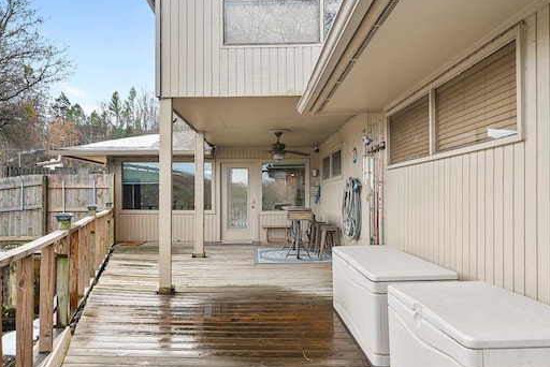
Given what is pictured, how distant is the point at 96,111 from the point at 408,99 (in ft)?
84.0

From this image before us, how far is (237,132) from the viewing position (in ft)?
21.5

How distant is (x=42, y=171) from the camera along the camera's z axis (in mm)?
12136

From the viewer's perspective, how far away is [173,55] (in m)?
4.19

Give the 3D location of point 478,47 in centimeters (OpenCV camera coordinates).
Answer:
(138, -92, 247)

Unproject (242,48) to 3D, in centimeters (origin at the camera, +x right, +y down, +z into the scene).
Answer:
(-42, -169, 431)

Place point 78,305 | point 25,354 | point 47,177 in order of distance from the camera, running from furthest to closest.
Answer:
point 47,177 → point 78,305 → point 25,354

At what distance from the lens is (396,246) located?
153 inches

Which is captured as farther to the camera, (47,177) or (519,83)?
(47,177)

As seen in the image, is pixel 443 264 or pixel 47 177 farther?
pixel 47 177

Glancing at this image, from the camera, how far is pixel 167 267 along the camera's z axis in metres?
4.07

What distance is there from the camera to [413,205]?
3.51 m

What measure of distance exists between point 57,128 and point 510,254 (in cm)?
2567

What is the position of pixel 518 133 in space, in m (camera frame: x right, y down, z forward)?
(1.39, -0.28, 2.08)

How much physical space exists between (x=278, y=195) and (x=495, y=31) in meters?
6.26

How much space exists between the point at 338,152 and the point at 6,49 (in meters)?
11.8

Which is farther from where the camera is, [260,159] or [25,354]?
[260,159]

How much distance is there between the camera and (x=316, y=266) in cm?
536

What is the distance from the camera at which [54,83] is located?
40.7 feet

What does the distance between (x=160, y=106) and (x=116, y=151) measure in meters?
3.94

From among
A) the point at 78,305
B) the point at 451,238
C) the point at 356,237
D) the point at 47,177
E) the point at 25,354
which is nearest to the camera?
the point at 25,354

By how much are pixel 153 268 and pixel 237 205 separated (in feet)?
10.9

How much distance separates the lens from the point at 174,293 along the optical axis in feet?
13.3
